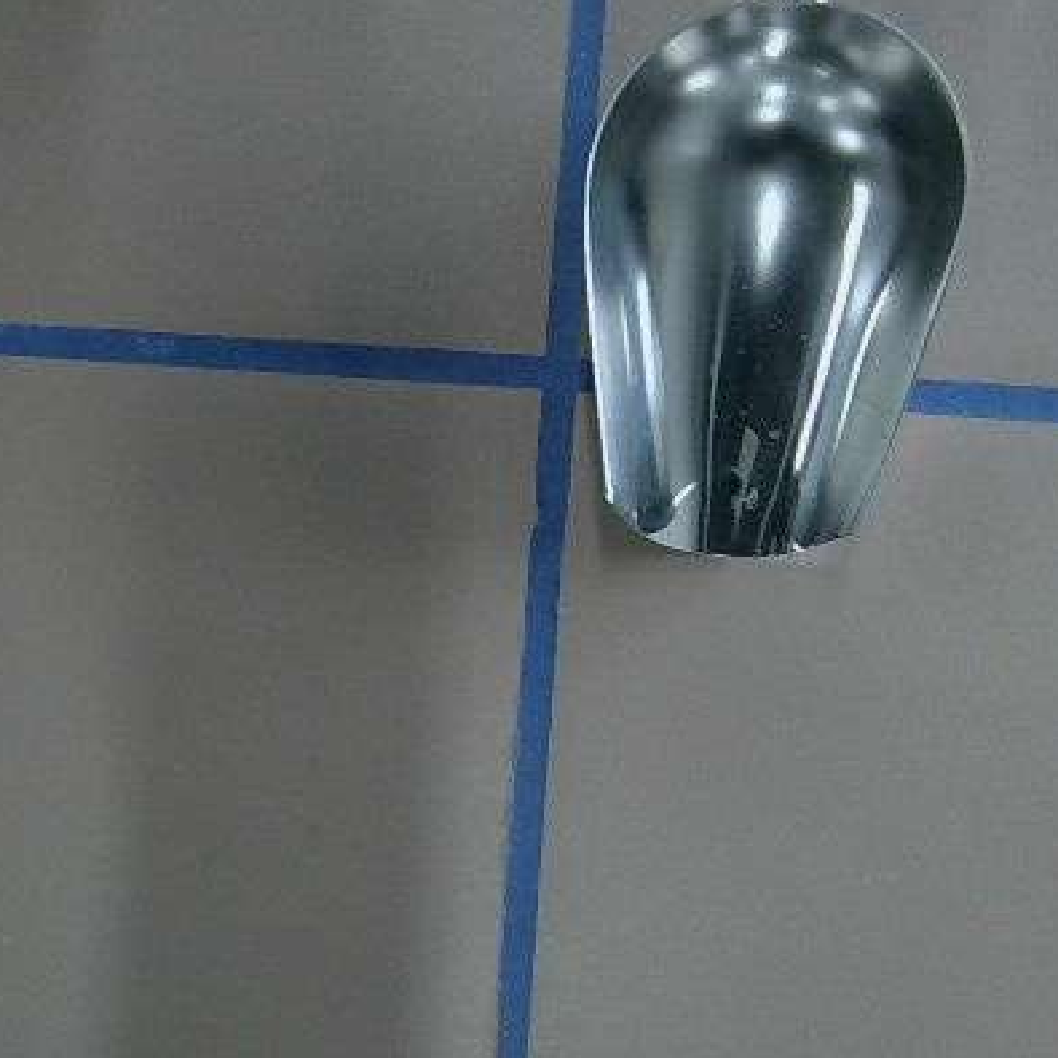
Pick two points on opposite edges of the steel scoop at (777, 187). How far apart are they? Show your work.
True span ≈ 9.5 cm
Opposite edges: (587, 187), (965, 187)
Span in the image = 965 - 587 = 378 px
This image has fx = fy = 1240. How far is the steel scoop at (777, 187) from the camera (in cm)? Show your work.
Depth = focal length * true span / span in the image = 1240 * 9.5 / 378 = 31.2 cm
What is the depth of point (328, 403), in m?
0.368
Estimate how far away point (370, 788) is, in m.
0.363
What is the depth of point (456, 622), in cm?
36.3
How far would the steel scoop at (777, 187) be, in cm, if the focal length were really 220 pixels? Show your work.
Depth = focal length * true span / span in the image = 220 * 9.5 / 378 = 5.5 cm
